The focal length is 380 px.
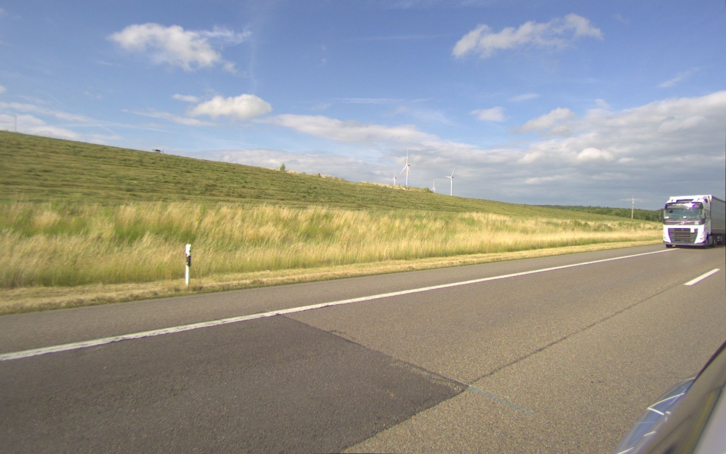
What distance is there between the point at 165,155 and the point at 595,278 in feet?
232

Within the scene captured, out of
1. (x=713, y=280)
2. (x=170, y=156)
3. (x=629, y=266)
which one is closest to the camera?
(x=713, y=280)

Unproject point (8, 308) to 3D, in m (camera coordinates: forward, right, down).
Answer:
(6.49, -6.04, 1.42)

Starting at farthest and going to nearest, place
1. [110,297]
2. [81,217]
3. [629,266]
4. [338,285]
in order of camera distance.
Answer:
[81,217], [629,266], [338,285], [110,297]

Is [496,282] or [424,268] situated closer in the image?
[496,282]

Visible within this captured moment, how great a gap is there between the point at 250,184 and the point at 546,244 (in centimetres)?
3436

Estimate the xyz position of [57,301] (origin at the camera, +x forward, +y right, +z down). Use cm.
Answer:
(700, -561, 141)

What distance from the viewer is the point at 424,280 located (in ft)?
33.7

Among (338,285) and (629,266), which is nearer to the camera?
(338,285)

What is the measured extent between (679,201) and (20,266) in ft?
124

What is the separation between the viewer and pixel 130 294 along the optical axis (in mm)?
7730

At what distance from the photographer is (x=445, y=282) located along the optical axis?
32.6ft

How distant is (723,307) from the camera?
6.89 metres

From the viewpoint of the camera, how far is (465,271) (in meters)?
12.6

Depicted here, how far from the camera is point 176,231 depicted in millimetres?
18699

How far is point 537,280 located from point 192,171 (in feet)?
160

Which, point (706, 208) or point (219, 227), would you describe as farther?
point (706, 208)

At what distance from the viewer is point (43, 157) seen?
39.4 metres

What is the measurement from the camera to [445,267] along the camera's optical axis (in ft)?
45.1

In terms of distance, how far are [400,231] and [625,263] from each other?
55.2ft

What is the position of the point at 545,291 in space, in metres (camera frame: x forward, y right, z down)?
(8.48, 4.23, 1.49)

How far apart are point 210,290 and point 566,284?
8.73m

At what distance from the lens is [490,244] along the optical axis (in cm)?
2264
